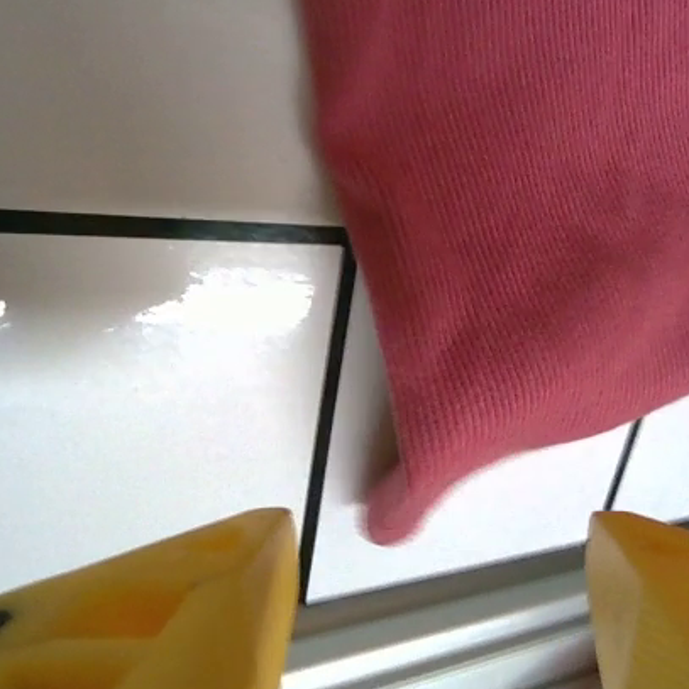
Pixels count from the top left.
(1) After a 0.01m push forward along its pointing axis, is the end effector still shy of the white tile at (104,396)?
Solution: Yes
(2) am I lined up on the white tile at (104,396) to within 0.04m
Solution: No
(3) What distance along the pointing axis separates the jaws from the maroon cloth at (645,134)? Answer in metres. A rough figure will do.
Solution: 0.09m
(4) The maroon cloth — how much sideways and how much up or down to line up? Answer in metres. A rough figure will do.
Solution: 0.05m to the right, then 0.04m up
